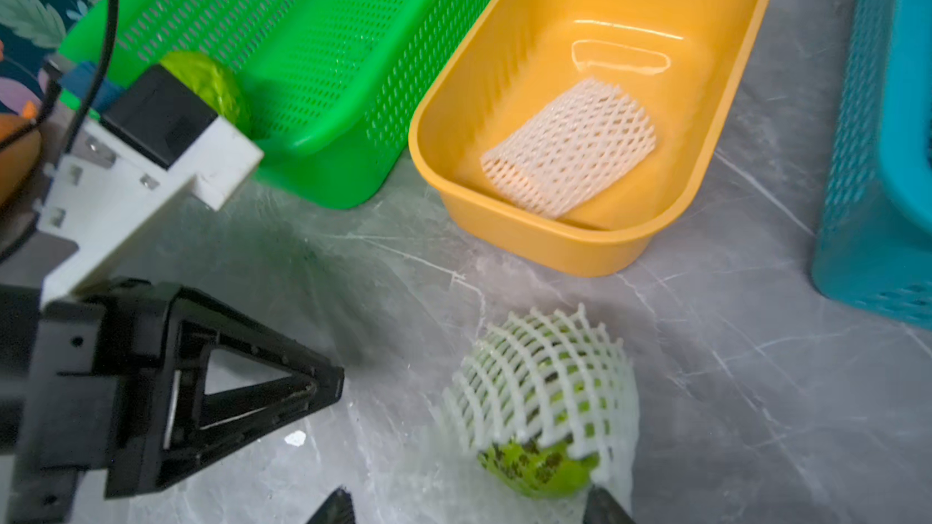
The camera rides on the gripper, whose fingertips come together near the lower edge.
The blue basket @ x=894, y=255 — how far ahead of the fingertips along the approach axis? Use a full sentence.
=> The blue basket @ x=894, y=255 lies ahead of the gripper tips, along the gripper axis, by 0.084 m.
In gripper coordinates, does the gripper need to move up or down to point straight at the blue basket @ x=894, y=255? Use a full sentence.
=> In the gripper frame, the vertical direction toward the blue basket @ x=894, y=255 is up.
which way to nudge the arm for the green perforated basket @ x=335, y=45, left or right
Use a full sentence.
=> The lateral correction needed for the green perforated basket @ x=335, y=45 is to the left.
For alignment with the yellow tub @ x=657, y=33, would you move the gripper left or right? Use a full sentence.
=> With respect to the fingers, the yellow tub @ x=657, y=33 is located on the right.
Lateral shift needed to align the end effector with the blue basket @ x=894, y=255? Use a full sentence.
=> Measured sideways from the fingers, the position of the blue basket @ x=894, y=255 is 0.180 m right.
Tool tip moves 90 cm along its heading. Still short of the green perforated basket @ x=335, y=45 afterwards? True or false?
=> false
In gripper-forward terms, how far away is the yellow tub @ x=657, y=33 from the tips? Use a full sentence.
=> The forward distance from the fingertips along the approach axis to the yellow tub @ x=657, y=33 is 0.294 m.
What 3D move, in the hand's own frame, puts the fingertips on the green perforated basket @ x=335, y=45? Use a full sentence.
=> Using the gripper's own axes, the move from the fingertips to the green perforated basket @ x=335, y=45 is 0.126 m left, 0.131 m up and 0.375 m forward.
